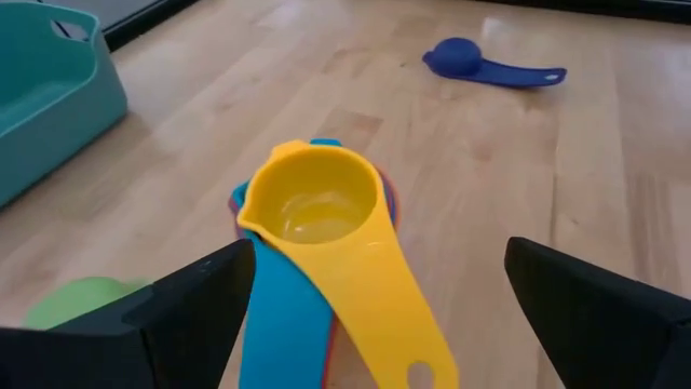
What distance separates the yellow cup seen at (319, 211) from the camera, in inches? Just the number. 7.5
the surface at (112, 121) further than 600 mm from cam no
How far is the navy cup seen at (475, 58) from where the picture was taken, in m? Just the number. 0.333
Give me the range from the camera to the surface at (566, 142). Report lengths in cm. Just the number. 27.5
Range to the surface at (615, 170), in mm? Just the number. 254
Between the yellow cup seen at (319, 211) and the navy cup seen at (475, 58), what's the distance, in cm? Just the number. 24.3
